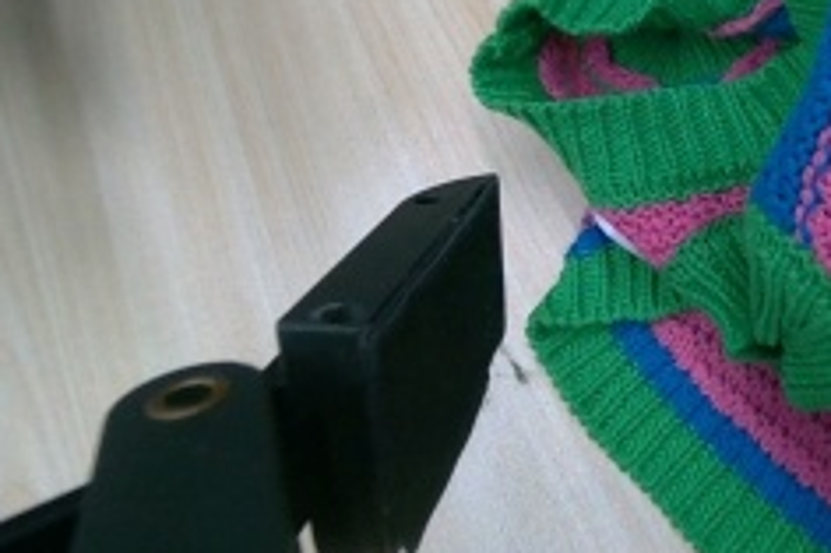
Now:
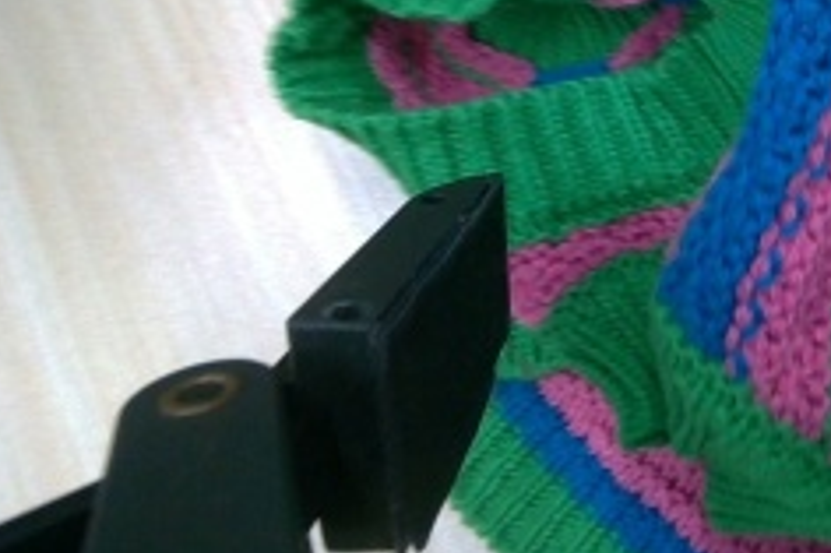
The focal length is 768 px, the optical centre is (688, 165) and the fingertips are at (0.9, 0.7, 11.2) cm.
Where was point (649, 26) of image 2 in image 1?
[751, 55]
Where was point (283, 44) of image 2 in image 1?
[484, 54]
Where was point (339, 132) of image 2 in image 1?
[524, 117]
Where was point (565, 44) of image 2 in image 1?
[685, 66]
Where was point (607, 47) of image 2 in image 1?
[718, 69]
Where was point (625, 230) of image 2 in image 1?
[730, 198]
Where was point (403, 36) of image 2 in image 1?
[562, 58]
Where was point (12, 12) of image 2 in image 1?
[250, 39]
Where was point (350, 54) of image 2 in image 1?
[526, 67]
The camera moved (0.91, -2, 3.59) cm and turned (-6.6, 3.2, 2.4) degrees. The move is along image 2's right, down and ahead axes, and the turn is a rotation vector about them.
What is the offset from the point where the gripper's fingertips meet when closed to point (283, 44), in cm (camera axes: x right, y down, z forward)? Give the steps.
Match in image 1: (484, 54)
Lens distortion: small
Corrected for the turn = (484, 54) rotated by (6.6, -3.2, -2.4) degrees = (425, -31)
Parallax in x = 425 - 283 = 142 px
Pixels from centre = 425 - 688 = -263 px
Depth = (focal length · move right - pixels from centre · move ahead) / parallax = (768 · 0.91 - (-263) · 3.59) / 142 = (698.88 - (-944.17)) / 142 = 1643.05 / 142 = 11.6 cm
Right of the camera = (x - centre x) · depth / focal length = (283 - 688) · 11.6 / 768 = -6.1 cm
Down from the camera = (y - centre y) · depth / focal length = (44 - 165) · 11.6 / 768 = -1.8 cm
From the fingertips = (right, down, depth) - fingertips = (-6.1, -1.8, 11.6) - (0.9, 0.7, 11.2) = (-7.0, -2.5, 0.4) cm
Would the fingertips close on that exact spot? no
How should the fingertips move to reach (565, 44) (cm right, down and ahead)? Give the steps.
Match in image 1: (685, 66)
Lens distortion: small
Corrected for the turn = (685, 66) rotated by (6.6, -3.2, -2.4) degrees = (635, -25)
Parallax in x = 635 - 565 = 70 px
Pixels from centre = 635 - 688 = -53 px
Depth = (focal length · move right - pixels from centre · move ahead) / parallax = (768 · 0.91 - (-53) · 3.59) / 70 = (698.88 - (-190.27)) / 70 = 889.15 / 70 = 12.7 cm
Right of the camera = (x - centre x) · depth / focal length = (565 - 688) · 12.7 / 768 = -2.0 cm
Down from the camera = (y - centre y) · depth / focal length = (44 - 165) · 12.7 / 768 = -2.0 cm
From the fingertips = (right, down, depth) - fingertips = (-2.0, -2.0, 12.7) - (0.9, 0.7, 11.2) = (-2.9, -2.7, 1.5) cm
Would the fingertips close on that exact spot? no
